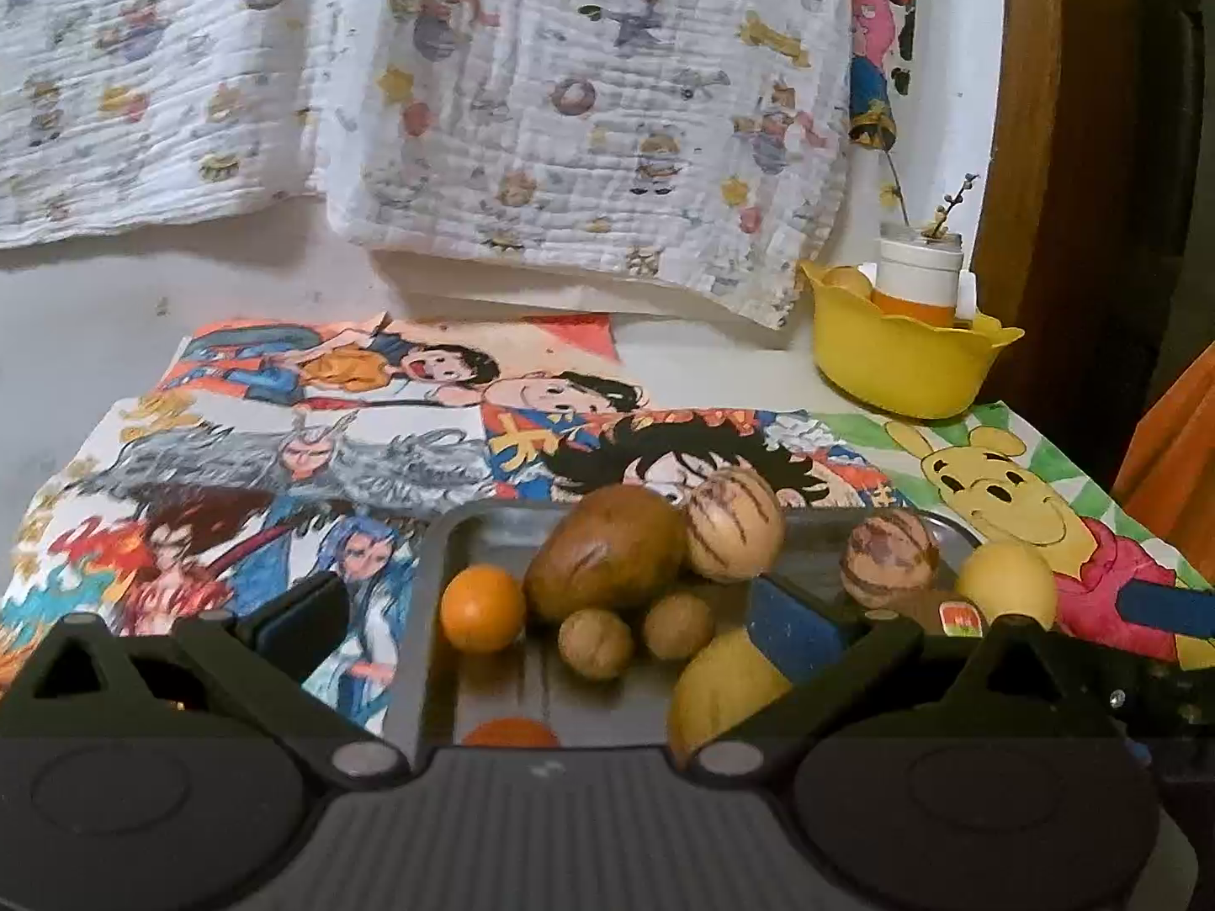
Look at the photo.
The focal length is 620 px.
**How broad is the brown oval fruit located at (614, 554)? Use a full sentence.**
A grasp on the brown oval fruit located at (614, 554) requires a jaw opening of about 6.5 centimeters.

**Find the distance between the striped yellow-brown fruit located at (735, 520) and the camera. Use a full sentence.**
The distance between the camera and the striped yellow-brown fruit located at (735, 520) comes out to 26.2 centimeters.

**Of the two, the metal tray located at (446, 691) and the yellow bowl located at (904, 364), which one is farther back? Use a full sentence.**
Of the metal tray located at (446, 691) and the yellow bowl located at (904, 364), the one with the larger depth is the yellow bowl.

